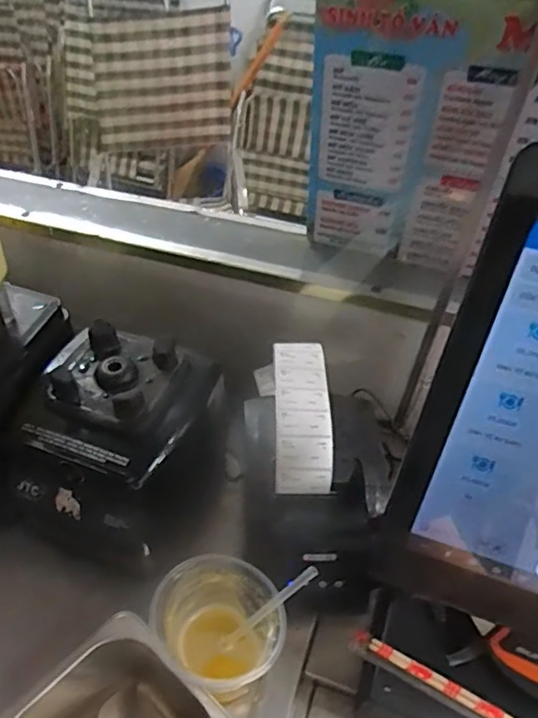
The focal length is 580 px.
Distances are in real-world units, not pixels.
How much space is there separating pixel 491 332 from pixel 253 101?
2.338 metres

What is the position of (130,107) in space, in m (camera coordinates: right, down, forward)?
(-0.507, -0.885, 2.130)

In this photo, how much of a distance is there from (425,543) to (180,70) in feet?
6.968

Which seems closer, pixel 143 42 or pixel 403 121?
pixel 403 121

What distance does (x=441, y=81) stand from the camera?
1.775 feet

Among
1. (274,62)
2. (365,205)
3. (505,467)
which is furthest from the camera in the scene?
(274,62)

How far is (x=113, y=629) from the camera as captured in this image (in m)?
0.483

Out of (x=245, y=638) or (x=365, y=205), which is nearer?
(x=245, y=638)

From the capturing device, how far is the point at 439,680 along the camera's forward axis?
48.9 centimetres

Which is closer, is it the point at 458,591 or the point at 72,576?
the point at 458,591

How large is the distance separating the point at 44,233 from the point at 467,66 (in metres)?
0.535

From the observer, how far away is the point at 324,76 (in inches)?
22.58

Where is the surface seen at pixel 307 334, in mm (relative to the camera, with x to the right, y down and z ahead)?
(46, -28, 767)

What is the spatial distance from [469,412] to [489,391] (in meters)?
0.015

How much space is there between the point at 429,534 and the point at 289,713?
32.5cm

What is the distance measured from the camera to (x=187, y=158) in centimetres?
271.1

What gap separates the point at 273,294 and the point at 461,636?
0.434 m

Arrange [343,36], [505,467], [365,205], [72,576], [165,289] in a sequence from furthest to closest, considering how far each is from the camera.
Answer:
[165,289] > [365,205] > [72,576] > [343,36] > [505,467]

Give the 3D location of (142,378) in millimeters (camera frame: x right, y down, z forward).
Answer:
(-133, 22, 590)

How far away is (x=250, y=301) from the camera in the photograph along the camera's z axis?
756mm

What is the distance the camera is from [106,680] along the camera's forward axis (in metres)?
0.507

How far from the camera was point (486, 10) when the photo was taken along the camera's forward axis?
0.484 meters

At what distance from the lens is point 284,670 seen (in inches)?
22.29
